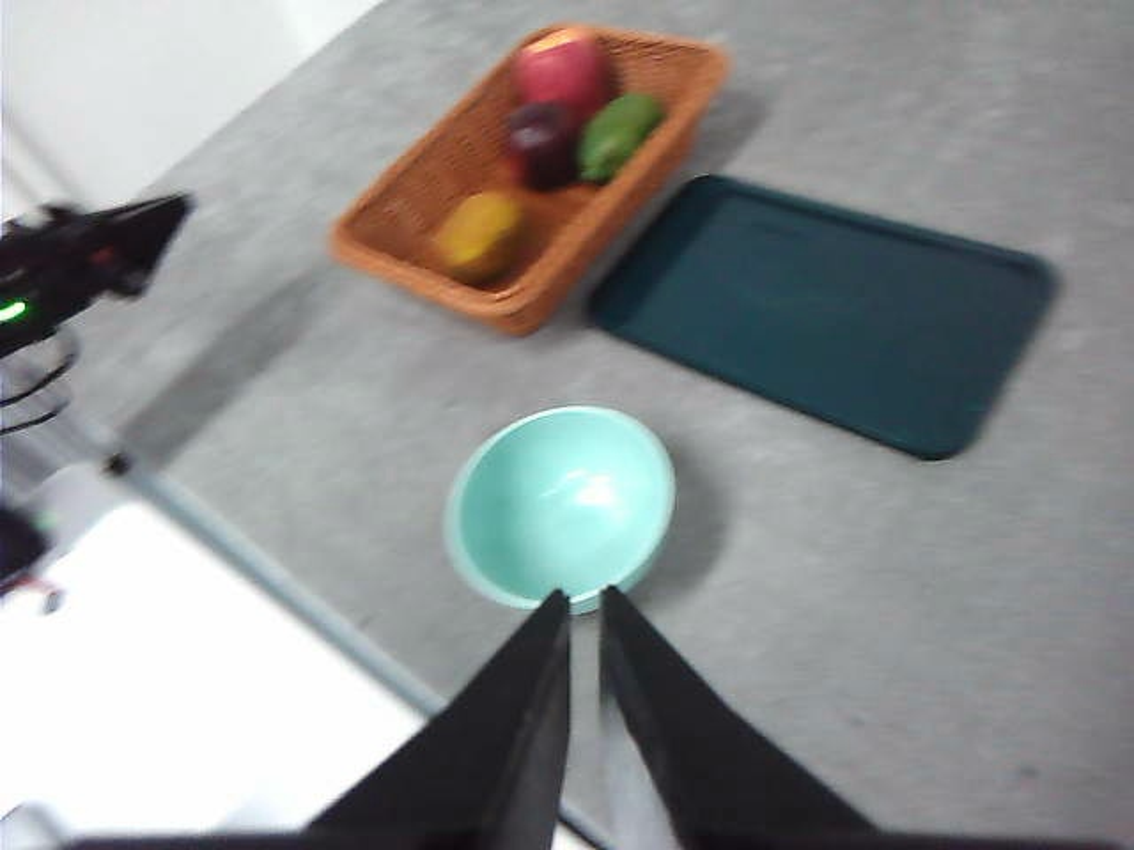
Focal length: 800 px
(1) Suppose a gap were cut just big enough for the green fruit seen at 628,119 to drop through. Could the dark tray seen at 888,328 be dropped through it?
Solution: no
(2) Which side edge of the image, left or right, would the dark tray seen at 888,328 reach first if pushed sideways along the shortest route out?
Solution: right
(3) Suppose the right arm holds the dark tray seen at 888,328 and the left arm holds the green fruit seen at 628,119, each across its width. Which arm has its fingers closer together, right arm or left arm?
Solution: left arm
